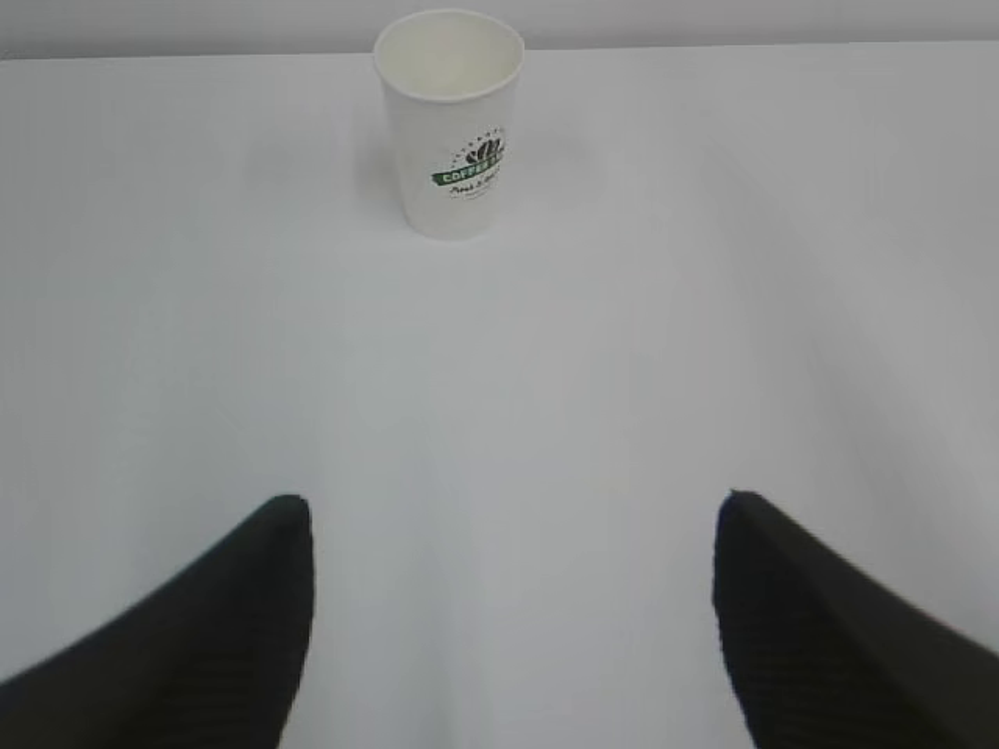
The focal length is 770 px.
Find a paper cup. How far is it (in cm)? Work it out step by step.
Position in the image: (450, 127)
Edge pixels: (389, 124), (509, 124)
Span in pixels = 509 - 389 = 120 px
Physical span ≈ 6.9 cm
Distance = focal length · physical span / span in pixels = 770 · 6.9 / 120 = 44.3 cm
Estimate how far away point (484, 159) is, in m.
0.455
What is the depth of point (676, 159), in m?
0.566
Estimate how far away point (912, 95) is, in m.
0.629
